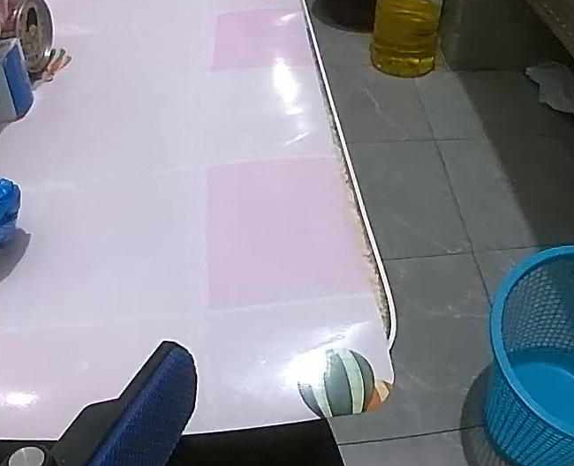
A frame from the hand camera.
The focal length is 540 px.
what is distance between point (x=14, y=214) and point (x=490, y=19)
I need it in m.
1.148 m
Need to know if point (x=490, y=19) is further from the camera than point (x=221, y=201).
yes
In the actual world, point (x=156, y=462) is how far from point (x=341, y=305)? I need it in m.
0.145 m
